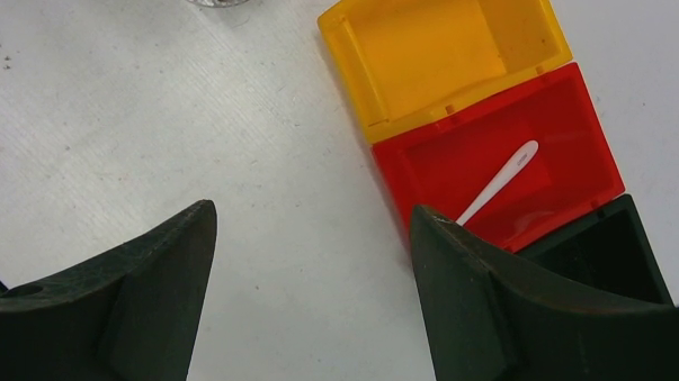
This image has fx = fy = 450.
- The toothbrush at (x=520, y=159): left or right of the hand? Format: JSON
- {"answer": "right"}
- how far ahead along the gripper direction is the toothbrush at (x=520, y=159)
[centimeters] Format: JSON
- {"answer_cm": 18.9}
